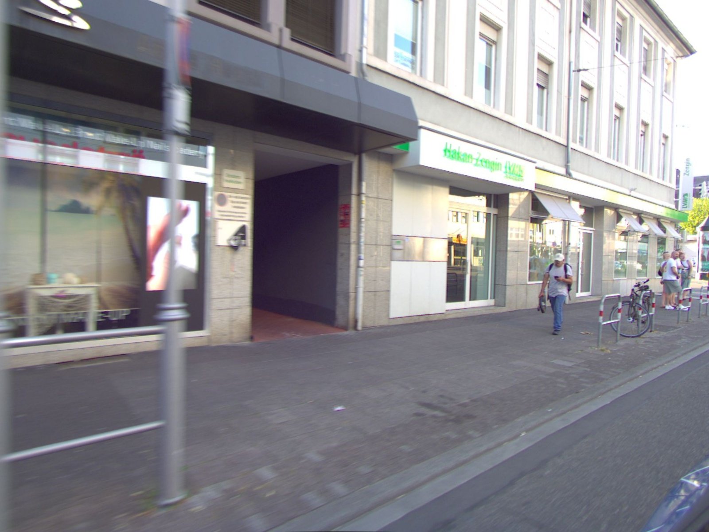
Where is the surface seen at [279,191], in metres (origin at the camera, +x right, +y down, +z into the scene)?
(-1.69, -1.61, 9.84)

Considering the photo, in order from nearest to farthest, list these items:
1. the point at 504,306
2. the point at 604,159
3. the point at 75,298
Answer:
the point at 75,298 < the point at 504,306 < the point at 604,159

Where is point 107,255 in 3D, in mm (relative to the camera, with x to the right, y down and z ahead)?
(-3348, -133, 5873)

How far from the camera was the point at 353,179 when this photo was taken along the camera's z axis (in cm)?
803

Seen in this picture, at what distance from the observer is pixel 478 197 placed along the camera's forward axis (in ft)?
41.4

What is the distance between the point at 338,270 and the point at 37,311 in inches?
187

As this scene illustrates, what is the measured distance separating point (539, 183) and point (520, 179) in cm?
204

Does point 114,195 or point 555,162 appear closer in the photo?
point 114,195

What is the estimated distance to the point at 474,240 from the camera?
12633 millimetres

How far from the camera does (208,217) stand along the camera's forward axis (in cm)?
618

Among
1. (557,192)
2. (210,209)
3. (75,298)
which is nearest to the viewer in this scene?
(75,298)

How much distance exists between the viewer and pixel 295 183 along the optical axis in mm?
9333

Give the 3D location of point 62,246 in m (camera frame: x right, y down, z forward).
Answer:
(-3.70, -0.24, 5.47)

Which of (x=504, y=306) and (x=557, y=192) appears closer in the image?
(x=504, y=306)

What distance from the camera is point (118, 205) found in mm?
5946

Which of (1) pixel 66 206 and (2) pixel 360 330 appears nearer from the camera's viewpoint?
(1) pixel 66 206

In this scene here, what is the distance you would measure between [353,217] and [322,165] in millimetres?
1385

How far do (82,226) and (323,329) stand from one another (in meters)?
4.10

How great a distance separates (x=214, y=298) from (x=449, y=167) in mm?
5135

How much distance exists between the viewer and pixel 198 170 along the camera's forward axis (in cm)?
606

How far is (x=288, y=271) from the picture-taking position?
9.54m

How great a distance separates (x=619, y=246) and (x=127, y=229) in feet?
54.9

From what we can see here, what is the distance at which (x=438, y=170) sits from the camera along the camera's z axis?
9.06 m
